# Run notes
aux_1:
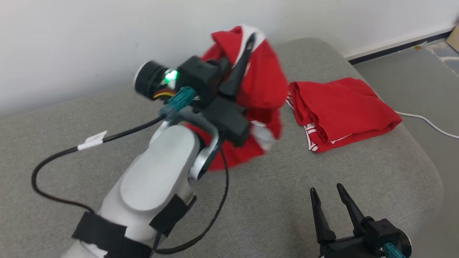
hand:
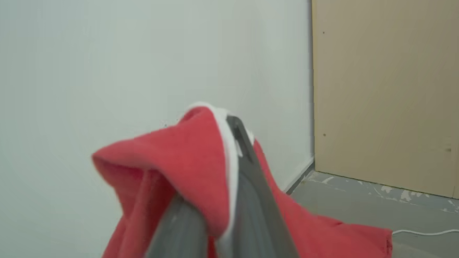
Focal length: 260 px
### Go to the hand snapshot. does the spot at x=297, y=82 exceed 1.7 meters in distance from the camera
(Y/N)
N

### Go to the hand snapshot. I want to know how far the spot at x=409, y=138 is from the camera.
1.129 meters

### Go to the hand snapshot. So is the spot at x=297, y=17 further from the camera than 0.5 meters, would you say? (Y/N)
Y

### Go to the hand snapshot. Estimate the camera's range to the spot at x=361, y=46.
1.105 meters

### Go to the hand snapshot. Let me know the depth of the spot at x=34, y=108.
0.400 meters

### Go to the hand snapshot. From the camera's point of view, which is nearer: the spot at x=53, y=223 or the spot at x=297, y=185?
the spot at x=53, y=223

